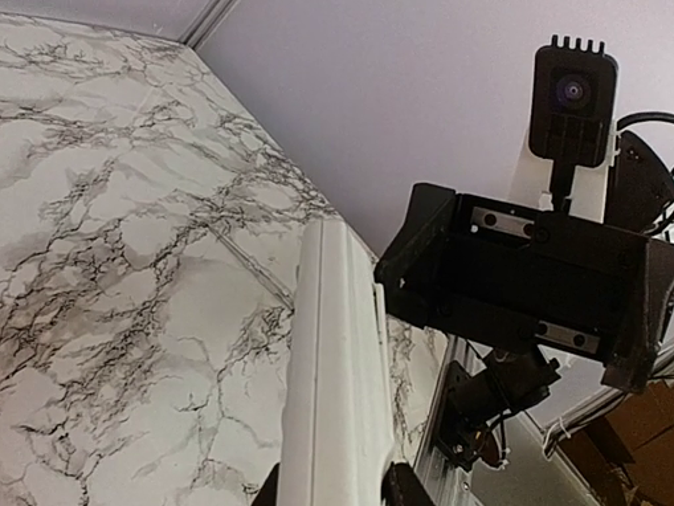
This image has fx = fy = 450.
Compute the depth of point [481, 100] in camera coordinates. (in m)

0.650 meters

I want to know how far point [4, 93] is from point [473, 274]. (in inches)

16.9 inches

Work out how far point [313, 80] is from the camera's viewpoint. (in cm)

73.1 centimeters

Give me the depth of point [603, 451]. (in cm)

178.9 centimeters

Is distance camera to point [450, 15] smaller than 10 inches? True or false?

false

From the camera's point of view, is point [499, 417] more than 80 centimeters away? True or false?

false

